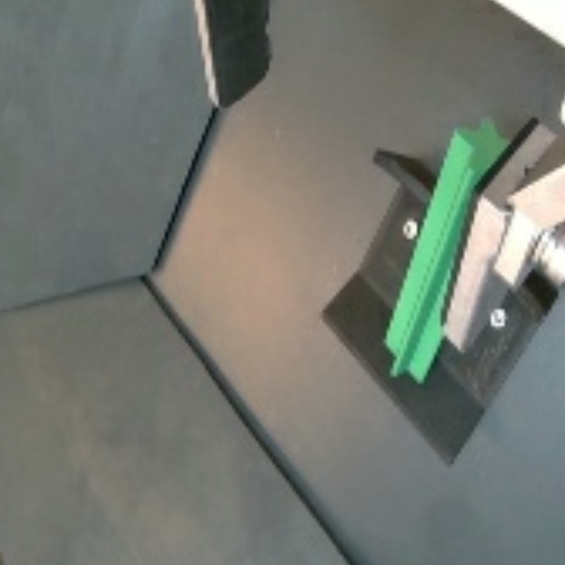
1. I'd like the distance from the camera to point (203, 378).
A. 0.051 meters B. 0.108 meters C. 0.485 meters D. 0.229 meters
C.
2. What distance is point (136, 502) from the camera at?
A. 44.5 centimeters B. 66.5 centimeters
A.
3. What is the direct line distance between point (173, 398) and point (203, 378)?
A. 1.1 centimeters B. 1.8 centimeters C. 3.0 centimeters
C.
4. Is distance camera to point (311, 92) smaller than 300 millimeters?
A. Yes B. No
B.
